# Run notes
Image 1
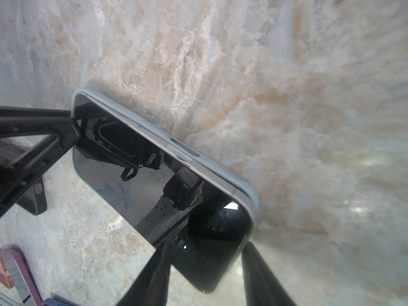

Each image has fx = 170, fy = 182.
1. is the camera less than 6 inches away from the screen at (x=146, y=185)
Yes.
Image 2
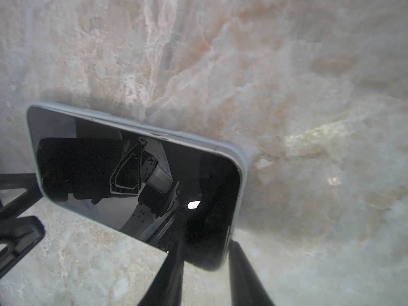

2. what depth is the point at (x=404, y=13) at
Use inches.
About 2.5 inches.
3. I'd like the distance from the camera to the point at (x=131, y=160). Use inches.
About 3.8 inches.
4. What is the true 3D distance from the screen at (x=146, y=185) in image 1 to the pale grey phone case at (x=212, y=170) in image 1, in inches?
About 2.0 inches.
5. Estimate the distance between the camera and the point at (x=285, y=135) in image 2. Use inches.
About 3.4 inches.
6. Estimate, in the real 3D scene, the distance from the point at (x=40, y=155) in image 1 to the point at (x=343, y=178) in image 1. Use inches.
About 7.2 inches.
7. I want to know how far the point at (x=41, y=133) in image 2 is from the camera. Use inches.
About 4.4 inches.
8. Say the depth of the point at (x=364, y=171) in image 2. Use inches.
About 3.2 inches.
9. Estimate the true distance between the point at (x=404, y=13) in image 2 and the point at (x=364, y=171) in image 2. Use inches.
About 2.3 inches.
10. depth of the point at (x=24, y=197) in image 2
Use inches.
About 5.3 inches.
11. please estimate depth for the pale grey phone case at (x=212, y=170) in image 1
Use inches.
About 3.8 inches.
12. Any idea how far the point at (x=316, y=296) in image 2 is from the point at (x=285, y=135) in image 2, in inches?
About 3.9 inches.
